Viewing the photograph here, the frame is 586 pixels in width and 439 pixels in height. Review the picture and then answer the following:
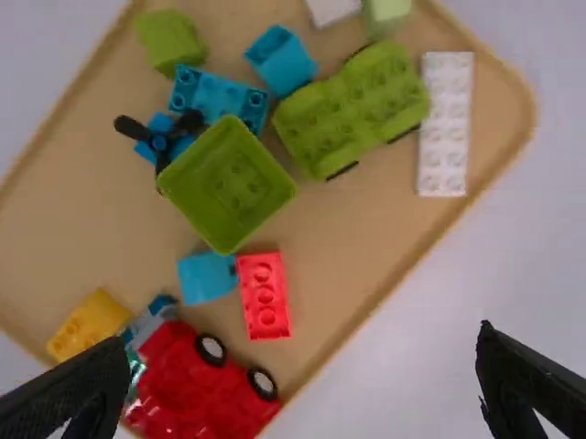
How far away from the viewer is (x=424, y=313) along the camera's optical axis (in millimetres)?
268

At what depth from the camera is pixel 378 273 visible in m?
0.264

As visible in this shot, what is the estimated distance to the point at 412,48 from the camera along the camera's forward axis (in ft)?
0.797

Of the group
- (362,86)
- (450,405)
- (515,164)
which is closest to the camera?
(362,86)

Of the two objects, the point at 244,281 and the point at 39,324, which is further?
the point at 39,324

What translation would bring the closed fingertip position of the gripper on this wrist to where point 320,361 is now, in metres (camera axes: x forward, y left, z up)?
(0.178, -0.015, -0.072)

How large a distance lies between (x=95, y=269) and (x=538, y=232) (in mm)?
333

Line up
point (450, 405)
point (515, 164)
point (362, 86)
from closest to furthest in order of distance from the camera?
1. point (362, 86)
2. point (515, 164)
3. point (450, 405)

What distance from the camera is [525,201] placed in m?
0.256

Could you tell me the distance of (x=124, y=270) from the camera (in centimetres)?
27.2

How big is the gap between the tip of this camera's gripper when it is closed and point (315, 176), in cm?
15.5

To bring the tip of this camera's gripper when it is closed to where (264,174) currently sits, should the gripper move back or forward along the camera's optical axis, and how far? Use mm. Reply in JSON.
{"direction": "forward", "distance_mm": 133}

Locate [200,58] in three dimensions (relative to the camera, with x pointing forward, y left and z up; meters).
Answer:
(0.244, 0.069, 0.113)

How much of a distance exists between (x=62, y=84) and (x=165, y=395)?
0.779 feet

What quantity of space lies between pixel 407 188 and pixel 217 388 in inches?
7.59

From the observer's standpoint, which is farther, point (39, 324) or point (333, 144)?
point (39, 324)

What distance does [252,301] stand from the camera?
0.260 meters

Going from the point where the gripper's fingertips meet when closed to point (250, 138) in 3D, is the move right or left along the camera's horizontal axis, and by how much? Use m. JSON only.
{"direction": "left", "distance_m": 0.030}

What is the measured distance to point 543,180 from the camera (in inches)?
10.01

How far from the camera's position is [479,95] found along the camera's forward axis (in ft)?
0.808

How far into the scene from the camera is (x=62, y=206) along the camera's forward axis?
0.269 metres

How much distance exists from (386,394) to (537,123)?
0.227m

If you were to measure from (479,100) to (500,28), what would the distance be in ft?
0.168

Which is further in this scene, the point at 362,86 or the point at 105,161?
the point at 105,161

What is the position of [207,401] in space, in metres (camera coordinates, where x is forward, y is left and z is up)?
(0.246, 0.065, -0.124)

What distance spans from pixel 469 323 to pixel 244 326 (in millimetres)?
170

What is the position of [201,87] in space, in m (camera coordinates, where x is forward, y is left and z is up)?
(0.235, 0.066, 0.090)
